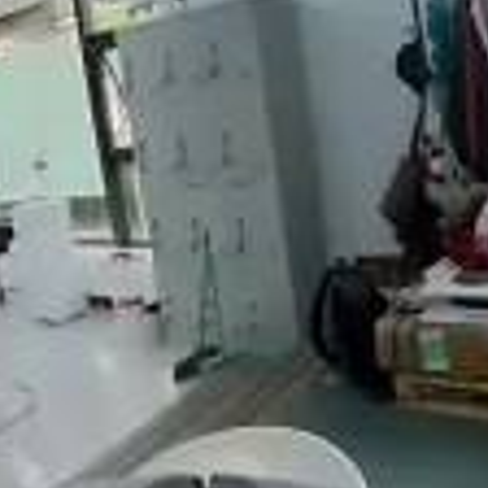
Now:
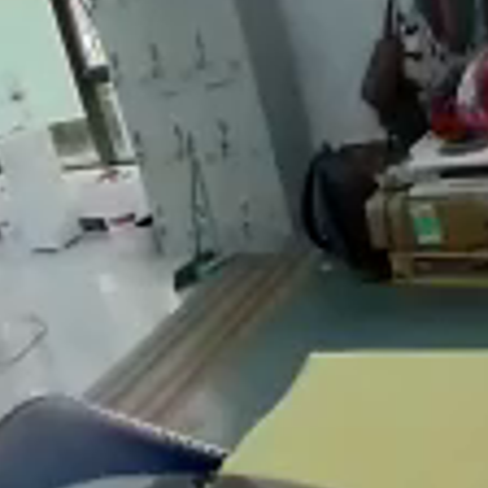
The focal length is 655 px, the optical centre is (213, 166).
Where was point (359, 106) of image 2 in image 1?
[377, 221]
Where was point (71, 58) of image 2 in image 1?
[99, 136]
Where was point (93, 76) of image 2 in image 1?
[118, 156]
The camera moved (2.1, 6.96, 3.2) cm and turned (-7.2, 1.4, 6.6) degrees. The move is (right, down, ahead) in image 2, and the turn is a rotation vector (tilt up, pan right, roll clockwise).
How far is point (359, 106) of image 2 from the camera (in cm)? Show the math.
Match in image 1: (377, 221)
Lens distortion: small
Corrected for the turn = (377, 221) rotated by (7.2, -1.4, -6.6) degrees = (360, 120)
Parallax in y = 120 - 106 = 14 px
Pixels from centre = 120 - 166 = -46 px
Depth = (focal length · move down - pixels from centre · move ahead) / parallax = (655 · 6.96 - (-46) · 3.2) / 14 = (4558.8 - (-147.2)) / 14 = 4706 / 14 = 336.1 cm
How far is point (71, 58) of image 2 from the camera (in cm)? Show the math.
Match in image 1: (99, 136)
Lens distortion: small
Corrected for the turn = (99, 136) rotated by (7.2, -1.4, -6.6) degrees = (73, 67)
Parallax in y = 67 - 58 = 9 px, too small to triangulate
Depth ≈ 465.6 cm
